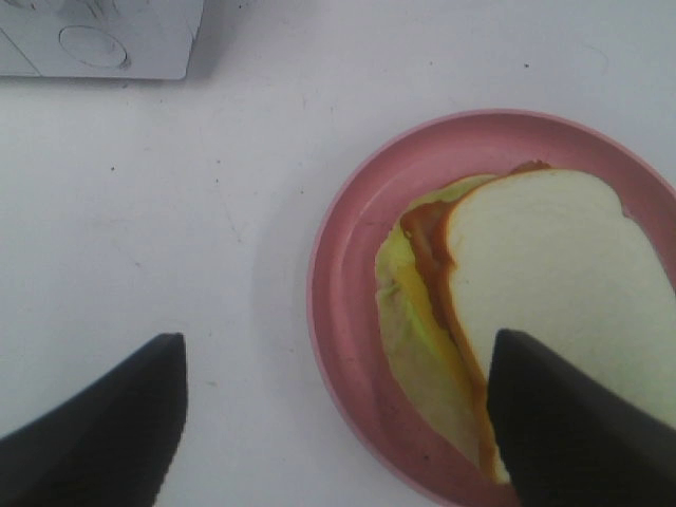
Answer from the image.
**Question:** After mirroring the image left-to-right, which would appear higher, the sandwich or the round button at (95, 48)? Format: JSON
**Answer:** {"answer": "the round button"}

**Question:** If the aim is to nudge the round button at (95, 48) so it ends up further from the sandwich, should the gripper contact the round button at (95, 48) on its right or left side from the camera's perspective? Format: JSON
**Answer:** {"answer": "right"}

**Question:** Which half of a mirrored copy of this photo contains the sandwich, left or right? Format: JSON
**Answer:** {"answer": "left"}

